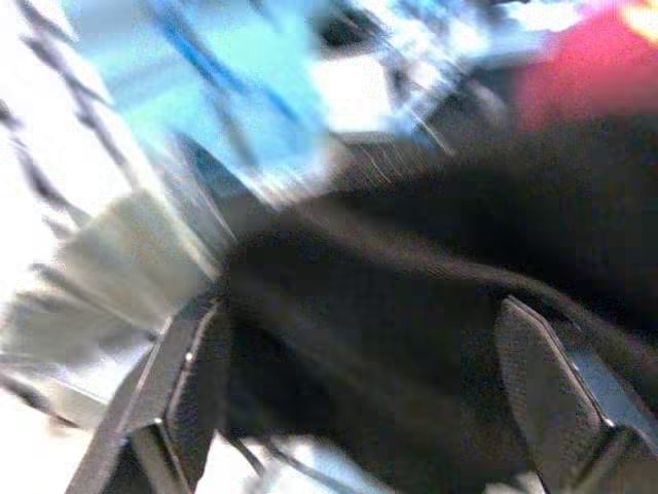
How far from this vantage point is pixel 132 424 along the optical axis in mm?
67

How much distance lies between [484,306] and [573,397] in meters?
0.03

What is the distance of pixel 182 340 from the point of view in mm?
76

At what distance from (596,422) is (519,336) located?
1.9cm

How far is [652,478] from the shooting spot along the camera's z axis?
6.8 centimetres

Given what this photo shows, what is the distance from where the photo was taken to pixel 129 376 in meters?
0.07

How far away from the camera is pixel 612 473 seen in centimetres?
7.4

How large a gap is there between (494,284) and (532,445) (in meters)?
0.03

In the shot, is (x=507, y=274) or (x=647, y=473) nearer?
(x=647, y=473)

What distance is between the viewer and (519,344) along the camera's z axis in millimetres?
81

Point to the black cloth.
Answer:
(411, 341)

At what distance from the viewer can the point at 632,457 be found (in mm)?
70

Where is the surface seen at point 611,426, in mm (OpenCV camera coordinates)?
(50, 33, 72)

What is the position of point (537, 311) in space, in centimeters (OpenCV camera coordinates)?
(4.1, 1.4, 8.1)

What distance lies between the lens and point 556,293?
0.09 m

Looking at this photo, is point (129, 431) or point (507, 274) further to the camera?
point (507, 274)
